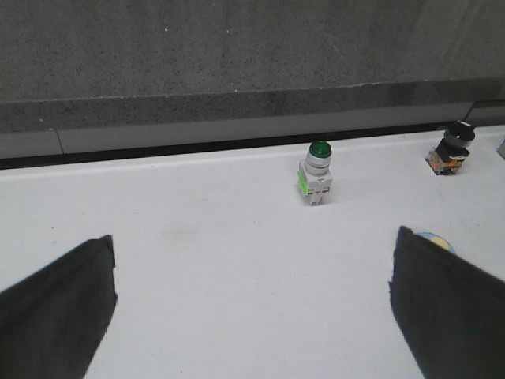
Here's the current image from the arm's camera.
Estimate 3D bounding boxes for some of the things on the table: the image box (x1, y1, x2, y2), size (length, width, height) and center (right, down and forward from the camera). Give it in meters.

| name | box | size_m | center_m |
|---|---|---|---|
| gray object | [298, 141, 332, 205] | [0.033, 0.030, 0.081] | [0.071, -0.015, 0.448] |

